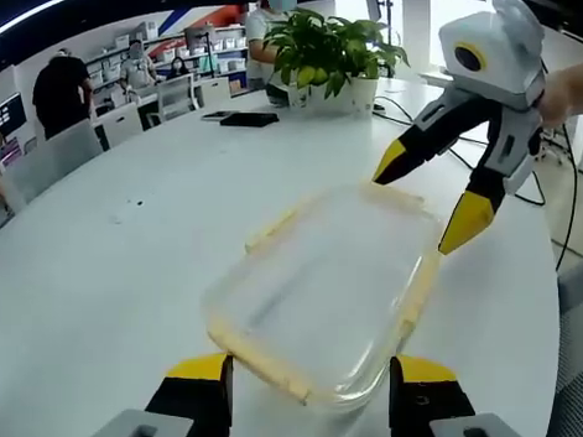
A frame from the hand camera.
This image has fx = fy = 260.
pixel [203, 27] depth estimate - 345.0 centimeters
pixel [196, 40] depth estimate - 348.4 centimeters
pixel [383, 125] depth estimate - 61.8 centimeters
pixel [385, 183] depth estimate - 22.6 centimeters
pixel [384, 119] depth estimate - 66.7 centimeters
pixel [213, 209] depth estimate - 34.7 centimeters
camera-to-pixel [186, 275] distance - 25.2 centimeters
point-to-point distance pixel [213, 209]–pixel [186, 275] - 11.8 centimeters
